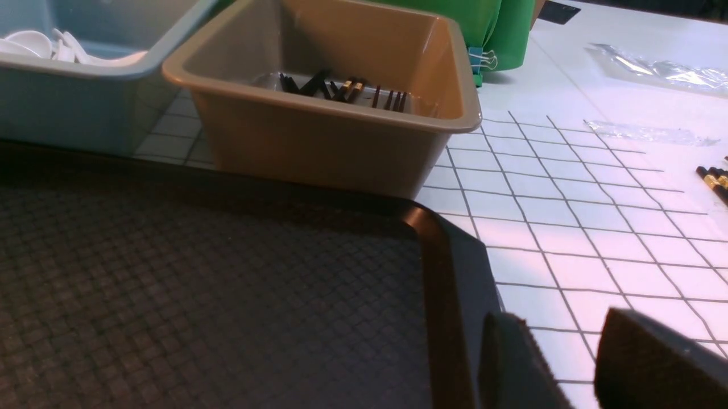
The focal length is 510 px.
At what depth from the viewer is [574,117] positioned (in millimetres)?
640

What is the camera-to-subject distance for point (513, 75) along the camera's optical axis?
0.74 m

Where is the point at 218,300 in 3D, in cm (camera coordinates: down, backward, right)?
(5.1, -30.2, -9.1)

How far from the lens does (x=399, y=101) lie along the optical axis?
0.59 metres

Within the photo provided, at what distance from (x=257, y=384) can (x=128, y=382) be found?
0.200ft

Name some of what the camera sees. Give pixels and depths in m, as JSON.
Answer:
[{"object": "checked cloth", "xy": [569, 199], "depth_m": 0.473}]

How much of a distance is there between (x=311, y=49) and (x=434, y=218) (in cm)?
31.7

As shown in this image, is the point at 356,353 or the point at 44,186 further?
the point at 44,186

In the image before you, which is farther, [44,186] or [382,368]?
[44,186]

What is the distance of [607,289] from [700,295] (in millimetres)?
73

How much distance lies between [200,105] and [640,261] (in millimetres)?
351

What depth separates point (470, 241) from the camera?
0.34 meters

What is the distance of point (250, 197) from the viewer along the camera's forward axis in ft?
1.29

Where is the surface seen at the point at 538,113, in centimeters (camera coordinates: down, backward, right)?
(-12.2, -63.1, 20.0)

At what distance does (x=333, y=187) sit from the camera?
16.18 inches

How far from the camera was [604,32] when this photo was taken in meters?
1.03

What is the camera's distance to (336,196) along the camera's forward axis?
1.312 feet
